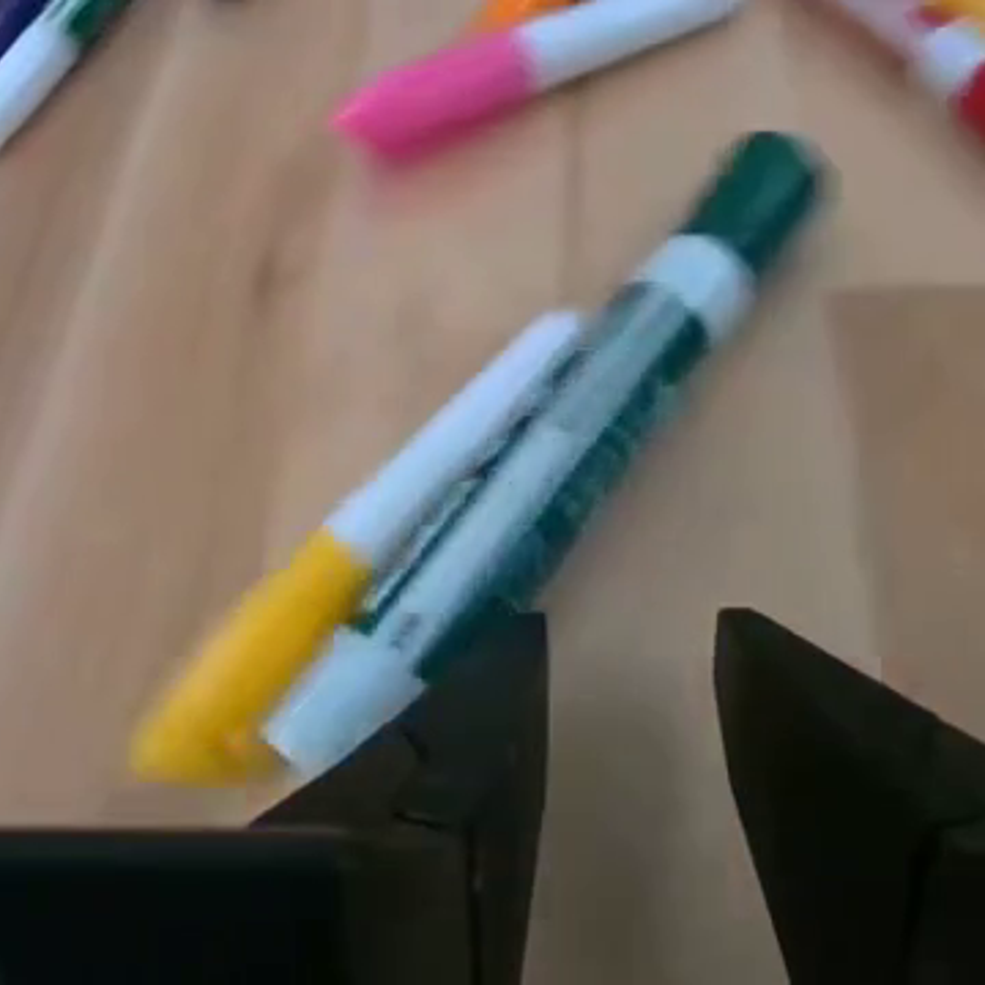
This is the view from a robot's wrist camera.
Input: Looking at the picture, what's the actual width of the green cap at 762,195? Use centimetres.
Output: 1.5
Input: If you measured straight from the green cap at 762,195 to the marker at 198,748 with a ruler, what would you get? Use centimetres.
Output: 11.3
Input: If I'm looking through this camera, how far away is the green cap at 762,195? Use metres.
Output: 0.138
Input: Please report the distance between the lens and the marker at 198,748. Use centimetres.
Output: 10.8
